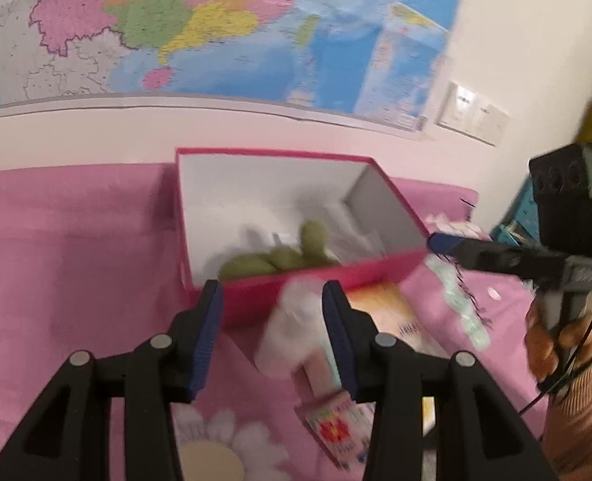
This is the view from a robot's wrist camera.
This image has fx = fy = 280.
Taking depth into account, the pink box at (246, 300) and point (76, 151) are 0.307 m apart.
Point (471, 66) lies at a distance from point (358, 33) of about 0.246 m.
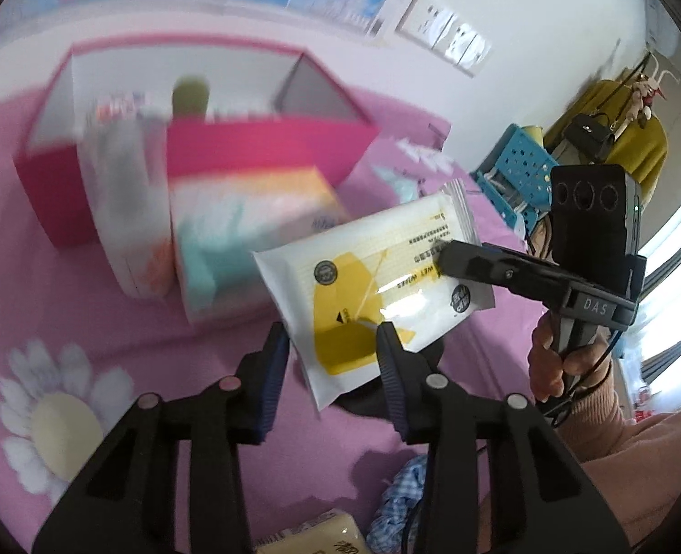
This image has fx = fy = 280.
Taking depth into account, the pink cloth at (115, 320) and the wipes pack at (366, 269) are 0.158 m apart.
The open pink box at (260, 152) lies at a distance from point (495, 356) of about 0.304 m.
